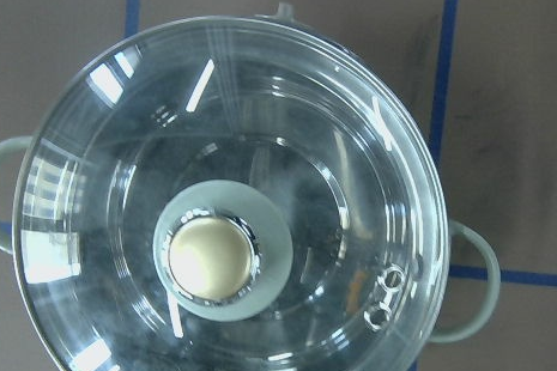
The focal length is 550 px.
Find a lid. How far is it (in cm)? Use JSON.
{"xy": [232, 247], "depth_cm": 24.5}
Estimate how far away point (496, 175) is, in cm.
42.9
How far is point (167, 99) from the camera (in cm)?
33.0
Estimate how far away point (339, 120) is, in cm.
32.5
